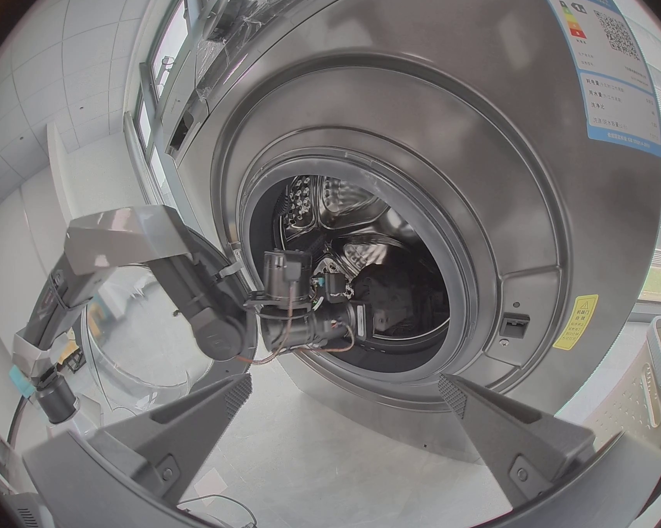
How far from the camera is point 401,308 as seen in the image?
367 millimetres

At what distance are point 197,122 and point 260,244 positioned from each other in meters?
0.198

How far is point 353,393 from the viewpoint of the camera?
0.346 m

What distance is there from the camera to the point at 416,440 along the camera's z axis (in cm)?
32.4

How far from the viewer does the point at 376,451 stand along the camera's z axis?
378 millimetres

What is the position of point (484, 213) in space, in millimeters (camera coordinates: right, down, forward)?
(96, -33, 105)

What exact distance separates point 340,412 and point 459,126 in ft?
2.124

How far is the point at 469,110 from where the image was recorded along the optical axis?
7.8cm

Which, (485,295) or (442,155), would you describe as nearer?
(442,155)

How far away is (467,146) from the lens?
0.091 metres

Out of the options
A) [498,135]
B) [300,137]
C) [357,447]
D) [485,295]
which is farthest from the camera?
[357,447]

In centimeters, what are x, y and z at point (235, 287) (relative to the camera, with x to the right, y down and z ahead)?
(-16.9, 4.2, 34.0)

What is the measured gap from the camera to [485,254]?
0.116 m

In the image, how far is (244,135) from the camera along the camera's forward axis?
0.184m

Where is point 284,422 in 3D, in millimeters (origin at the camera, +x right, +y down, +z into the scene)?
(-148, 494, 514)

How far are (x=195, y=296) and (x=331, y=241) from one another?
1.479ft

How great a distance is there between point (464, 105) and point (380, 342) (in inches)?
13.42

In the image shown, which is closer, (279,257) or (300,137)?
(300,137)

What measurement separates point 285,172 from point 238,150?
0.078 meters

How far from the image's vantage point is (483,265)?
0.395 feet

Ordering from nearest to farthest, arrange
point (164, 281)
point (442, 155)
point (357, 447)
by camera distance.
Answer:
point (442, 155)
point (164, 281)
point (357, 447)

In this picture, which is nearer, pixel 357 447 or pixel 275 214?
pixel 275 214

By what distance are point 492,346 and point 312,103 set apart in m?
0.252
